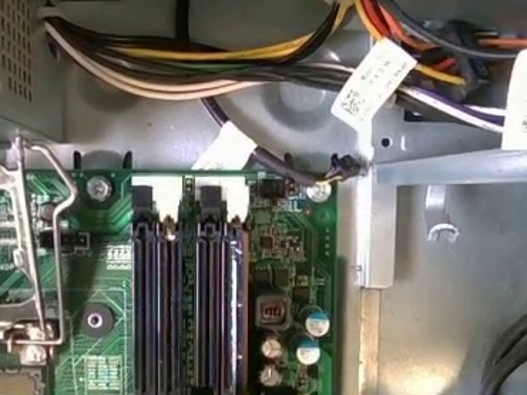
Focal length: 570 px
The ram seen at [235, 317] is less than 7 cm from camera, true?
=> no
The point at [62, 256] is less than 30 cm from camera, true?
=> yes
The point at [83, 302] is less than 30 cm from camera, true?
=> yes
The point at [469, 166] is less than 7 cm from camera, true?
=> no
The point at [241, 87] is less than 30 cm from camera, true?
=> yes
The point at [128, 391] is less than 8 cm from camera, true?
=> no
